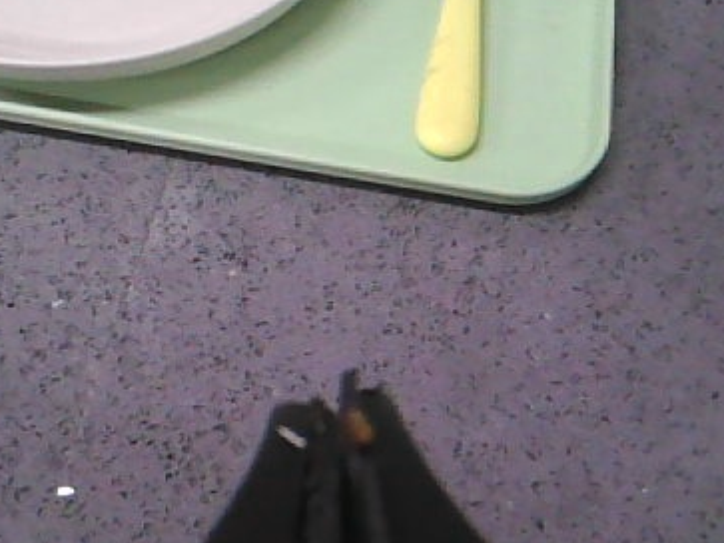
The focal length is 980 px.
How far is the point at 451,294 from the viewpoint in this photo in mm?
315

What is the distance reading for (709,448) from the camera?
0.294 m

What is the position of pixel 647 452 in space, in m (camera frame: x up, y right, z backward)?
(-0.051, 0.082, -0.292)

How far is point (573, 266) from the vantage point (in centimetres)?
32.3

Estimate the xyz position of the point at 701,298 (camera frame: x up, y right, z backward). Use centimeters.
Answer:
(-0.8, 10.7, -31.9)

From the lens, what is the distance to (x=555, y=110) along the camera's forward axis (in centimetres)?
35.3

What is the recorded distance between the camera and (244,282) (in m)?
0.313

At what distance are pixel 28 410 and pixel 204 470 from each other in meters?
0.055

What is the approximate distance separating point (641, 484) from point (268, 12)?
0.641 feet

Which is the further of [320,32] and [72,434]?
[320,32]

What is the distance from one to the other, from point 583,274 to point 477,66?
87 millimetres

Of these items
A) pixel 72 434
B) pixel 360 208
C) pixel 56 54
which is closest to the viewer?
pixel 72 434

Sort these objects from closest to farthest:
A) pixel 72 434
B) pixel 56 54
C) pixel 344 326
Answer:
pixel 72 434
pixel 344 326
pixel 56 54

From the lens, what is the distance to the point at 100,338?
0.301 meters

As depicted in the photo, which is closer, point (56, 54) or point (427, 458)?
point (427, 458)

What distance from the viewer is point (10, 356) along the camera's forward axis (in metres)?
0.296

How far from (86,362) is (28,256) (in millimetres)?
44

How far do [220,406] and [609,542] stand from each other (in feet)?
0.377

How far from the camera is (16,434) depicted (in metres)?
0.284

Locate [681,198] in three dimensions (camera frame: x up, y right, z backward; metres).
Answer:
(0.025, 0.108, -0.339)

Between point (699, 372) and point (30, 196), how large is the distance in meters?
0.221

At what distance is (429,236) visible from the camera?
326mm
